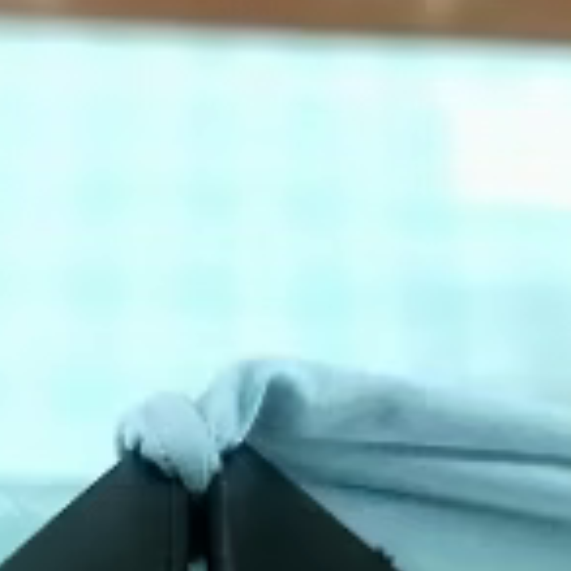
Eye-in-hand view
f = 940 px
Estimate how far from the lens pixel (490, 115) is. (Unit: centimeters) roughly 67.9 cm
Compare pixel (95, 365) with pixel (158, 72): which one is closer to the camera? pixel (95, 365)
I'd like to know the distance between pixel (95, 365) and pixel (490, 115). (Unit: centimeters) roughly 33.0 cm
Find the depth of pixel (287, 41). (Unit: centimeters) roughly 68.7 cm
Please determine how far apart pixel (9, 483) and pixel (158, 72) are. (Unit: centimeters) roughly 30.5 cm
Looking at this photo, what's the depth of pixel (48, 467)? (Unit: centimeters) roughly 53.3 cm
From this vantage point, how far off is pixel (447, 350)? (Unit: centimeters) roughly 59.8 cm
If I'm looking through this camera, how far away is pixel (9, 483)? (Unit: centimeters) roughly 52.6 cm
